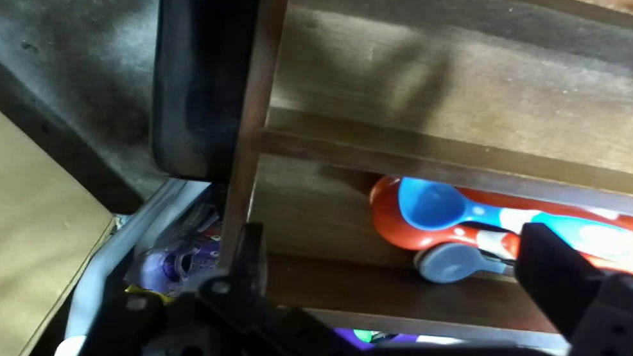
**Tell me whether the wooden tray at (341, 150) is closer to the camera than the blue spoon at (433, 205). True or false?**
true

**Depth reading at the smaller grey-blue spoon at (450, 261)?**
22.5 cm

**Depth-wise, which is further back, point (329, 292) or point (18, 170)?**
point (18, 170)

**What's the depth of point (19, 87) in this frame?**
83.8 cm

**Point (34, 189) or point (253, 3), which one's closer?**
point (253, 3)

